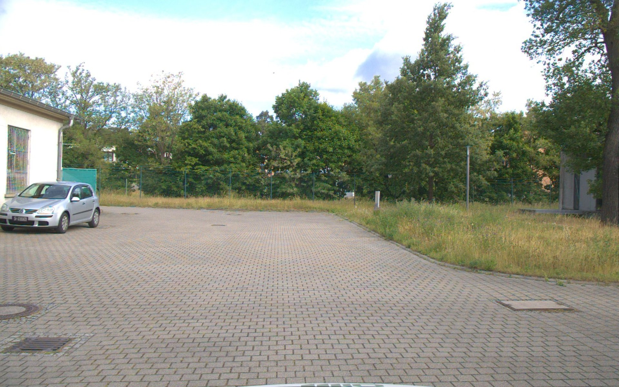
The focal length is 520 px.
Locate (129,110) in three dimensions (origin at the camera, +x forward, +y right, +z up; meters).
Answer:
(52.69, -18.78, 7.70)

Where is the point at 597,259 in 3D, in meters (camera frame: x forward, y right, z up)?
(9.31, 5.05, -1.18)

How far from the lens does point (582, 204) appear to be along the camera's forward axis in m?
32.6

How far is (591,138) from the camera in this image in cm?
1968

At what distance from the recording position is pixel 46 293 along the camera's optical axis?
294 inches

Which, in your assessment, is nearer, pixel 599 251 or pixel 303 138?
pixel 599 251

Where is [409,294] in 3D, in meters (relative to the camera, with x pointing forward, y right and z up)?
(7.60, 1.38, -1.45)

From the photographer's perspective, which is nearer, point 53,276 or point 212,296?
point 212,296

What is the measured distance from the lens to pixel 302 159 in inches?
1960

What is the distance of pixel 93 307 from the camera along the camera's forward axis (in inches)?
267

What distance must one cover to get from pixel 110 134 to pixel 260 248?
4292 centimetres

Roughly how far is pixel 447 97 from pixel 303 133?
18.7 m

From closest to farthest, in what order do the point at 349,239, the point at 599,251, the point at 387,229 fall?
1. the point at 599,251
2. the point at 349,239
3. the point at 387,229

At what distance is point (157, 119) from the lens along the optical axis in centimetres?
4875

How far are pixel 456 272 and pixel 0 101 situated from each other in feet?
50.8

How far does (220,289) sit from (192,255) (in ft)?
11.3

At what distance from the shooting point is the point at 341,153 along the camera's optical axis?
48604mm

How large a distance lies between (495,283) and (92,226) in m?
14.1

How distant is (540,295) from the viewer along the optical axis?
7.64 metres

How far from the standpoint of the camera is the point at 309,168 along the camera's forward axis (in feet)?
157

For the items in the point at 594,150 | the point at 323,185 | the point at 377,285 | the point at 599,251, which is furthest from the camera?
the point at 323,185

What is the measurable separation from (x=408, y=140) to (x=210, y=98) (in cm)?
2152

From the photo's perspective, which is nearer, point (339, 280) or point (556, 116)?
point (339, 280)
